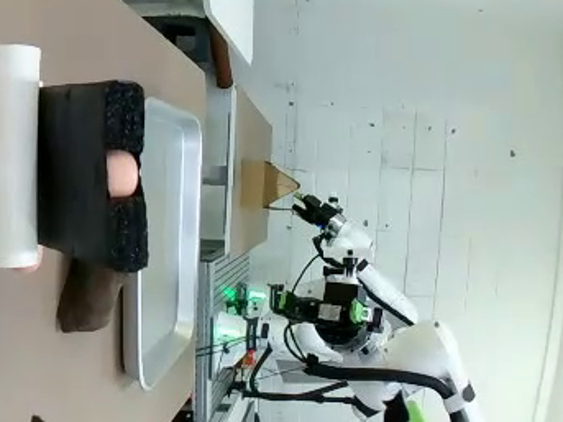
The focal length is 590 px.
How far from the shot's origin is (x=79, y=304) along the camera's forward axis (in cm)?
50.7

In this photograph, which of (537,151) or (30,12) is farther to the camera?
(537,151)

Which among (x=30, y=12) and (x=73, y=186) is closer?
(x=73, y=186)

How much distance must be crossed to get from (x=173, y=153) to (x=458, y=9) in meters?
3.517

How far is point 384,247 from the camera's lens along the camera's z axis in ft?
13.217

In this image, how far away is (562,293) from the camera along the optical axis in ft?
11.942

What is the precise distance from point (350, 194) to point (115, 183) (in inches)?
153.08

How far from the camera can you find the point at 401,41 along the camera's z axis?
3.982m

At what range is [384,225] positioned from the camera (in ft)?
13.220

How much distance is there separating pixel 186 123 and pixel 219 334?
1.351 m

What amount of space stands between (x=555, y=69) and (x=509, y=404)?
2.305 meters

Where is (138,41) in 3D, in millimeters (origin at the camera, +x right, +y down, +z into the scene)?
(-168, -208, 687)

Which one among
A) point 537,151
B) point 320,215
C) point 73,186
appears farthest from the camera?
point 537,151

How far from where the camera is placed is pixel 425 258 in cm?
396.2

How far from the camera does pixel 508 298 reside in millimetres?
3807

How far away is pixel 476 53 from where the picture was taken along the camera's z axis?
3859mm

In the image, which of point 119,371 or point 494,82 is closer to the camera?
point 119,371

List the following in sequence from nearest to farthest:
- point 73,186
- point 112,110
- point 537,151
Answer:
point 112,110 → point 73,186 → point 537,151

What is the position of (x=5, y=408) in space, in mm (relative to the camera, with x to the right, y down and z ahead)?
(-213, 151, 407)

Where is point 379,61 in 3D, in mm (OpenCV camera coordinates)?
(695, -1041, 4019)

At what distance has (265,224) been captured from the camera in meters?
2.740

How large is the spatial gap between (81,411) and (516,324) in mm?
3749

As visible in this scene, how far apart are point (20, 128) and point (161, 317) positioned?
2.025 feet
